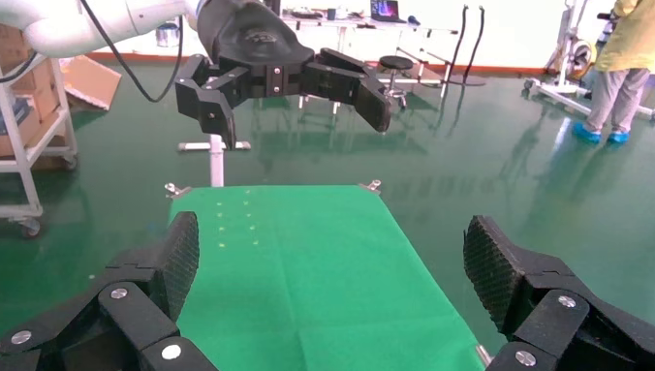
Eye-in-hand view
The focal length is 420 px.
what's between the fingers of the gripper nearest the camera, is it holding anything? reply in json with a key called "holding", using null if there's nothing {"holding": null}
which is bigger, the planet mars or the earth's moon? mars is bigger
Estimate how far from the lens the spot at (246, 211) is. 106.5 cm
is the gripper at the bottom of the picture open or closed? it's open, with its two black fingers spread wide apart.
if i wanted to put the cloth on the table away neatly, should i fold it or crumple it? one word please fold
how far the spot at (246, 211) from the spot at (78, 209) 126.5 cm
